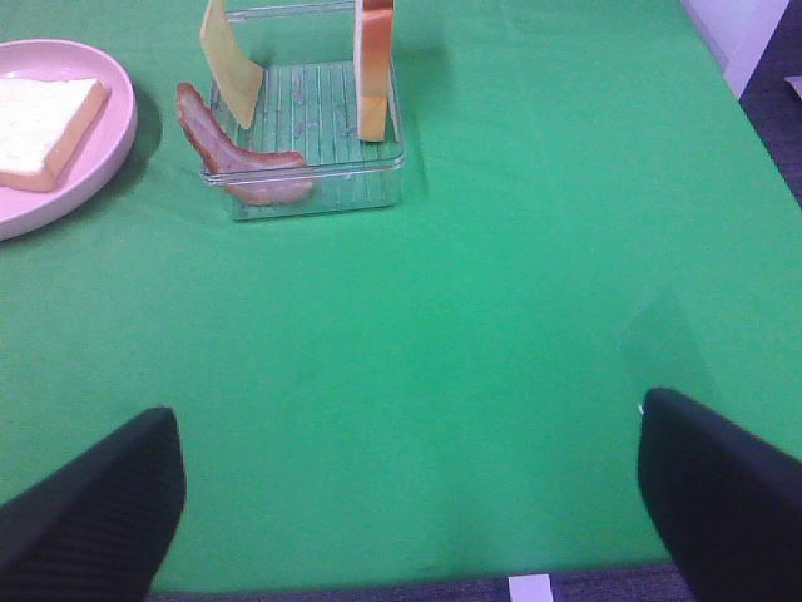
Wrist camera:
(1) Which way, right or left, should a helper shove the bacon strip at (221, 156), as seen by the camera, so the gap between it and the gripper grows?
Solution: Left.
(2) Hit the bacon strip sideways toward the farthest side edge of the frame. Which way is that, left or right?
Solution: Right.
